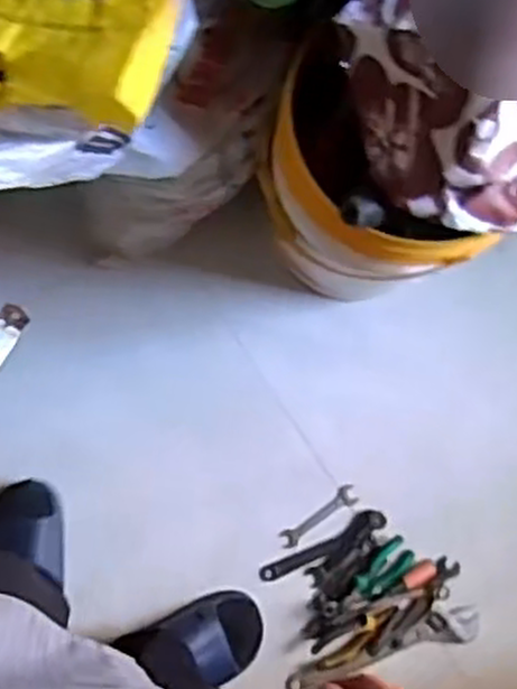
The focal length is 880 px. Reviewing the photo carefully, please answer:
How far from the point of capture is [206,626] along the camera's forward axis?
4.191ft

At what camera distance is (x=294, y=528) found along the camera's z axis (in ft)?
4.426

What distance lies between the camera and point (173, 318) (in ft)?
4.745

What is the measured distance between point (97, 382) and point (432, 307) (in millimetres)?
563

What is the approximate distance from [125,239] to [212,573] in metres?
0.530

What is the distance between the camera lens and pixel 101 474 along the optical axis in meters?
1.455

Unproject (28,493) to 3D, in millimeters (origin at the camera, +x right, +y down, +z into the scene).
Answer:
(-343, 221, 1309)

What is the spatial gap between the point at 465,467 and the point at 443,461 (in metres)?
0.035

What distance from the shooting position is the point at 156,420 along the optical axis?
1.448 meters

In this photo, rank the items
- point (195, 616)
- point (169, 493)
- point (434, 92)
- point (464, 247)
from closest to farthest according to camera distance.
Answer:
1. point (434, 92)
2. point (464, 247)
3. point (195, 616)
4. point (169, 493)

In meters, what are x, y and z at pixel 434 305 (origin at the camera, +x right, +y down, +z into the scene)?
(0.277, -0.063, 1.401)

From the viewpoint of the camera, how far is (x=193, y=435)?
1433 mm

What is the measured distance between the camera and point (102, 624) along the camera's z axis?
138.3cm

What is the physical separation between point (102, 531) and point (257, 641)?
305 millimetres

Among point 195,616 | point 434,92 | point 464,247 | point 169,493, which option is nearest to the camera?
point 434,92

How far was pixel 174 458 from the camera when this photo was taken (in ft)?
4.705

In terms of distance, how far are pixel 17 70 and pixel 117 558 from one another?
3.065ft

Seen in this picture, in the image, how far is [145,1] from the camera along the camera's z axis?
26.88 inches

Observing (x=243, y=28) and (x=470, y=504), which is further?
(x=470, y=504)

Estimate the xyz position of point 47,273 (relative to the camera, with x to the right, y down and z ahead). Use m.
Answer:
(-0.349, -0.117, 1.439)

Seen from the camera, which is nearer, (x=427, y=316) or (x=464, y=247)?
(x=464, y=247)

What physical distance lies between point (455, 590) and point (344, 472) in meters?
0.239

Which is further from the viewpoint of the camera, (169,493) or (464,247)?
(169,493)
